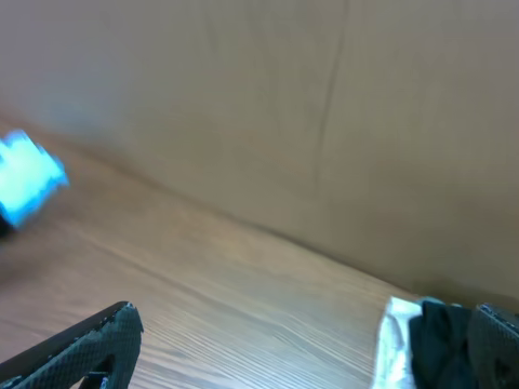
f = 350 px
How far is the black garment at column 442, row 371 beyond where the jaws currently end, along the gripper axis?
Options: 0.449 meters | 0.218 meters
0.218 meters
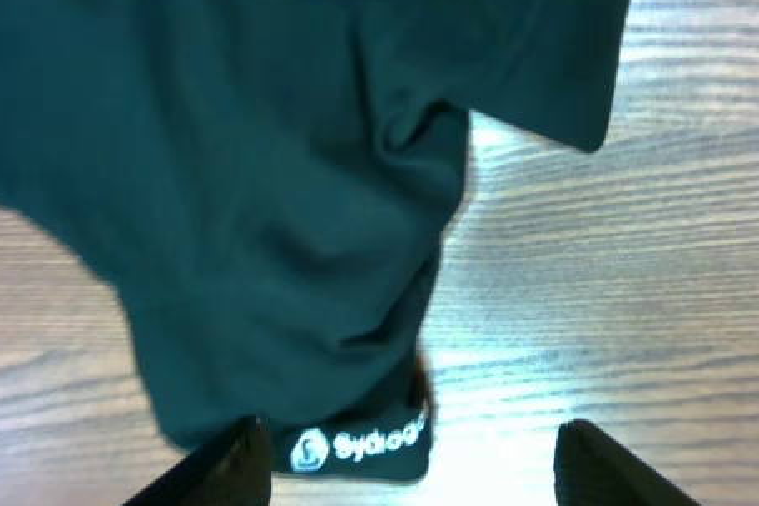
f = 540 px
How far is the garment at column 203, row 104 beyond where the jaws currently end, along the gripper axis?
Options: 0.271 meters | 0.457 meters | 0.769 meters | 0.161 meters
0.161 meters
